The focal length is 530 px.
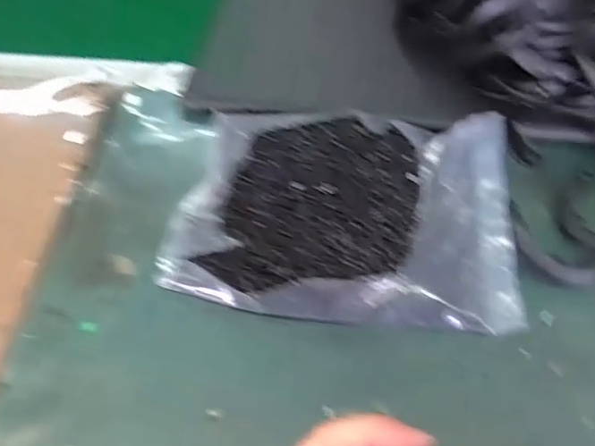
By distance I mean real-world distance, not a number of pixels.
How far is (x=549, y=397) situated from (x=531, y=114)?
0.29 metres

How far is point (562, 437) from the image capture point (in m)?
0.38

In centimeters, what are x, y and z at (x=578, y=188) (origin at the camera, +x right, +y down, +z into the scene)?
(27.5, -3.4, 50.1)

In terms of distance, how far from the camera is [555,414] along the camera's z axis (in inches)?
15.47

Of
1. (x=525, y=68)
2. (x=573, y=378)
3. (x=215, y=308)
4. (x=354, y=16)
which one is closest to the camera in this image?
(x=573, y=378)

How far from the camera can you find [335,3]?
77.6 centimetres

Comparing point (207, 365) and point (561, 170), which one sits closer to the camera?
point (207, 365)

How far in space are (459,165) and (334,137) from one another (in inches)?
4.97

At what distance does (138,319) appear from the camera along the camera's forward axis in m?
0.47

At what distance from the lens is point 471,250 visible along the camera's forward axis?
462mm

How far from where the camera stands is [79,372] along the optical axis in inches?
17.07

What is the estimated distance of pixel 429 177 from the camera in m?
0.50

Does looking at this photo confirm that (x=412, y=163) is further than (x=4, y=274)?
No

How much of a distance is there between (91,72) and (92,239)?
0.32 meters

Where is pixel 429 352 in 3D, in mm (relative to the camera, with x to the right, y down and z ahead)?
(111, 108, 431)

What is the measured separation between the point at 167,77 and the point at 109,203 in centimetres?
19.6

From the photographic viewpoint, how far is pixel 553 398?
401 mm

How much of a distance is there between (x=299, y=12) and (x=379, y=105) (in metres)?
0.17

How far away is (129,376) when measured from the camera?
43.8 cm

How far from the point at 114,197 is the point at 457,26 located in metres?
0.37

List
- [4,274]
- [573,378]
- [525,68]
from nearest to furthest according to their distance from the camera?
[573,378] → [525,68] → [4,274]

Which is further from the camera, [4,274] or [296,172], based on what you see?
[4,274]

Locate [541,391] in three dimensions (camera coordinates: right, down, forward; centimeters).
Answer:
(19.7, 13.6, 40.5)
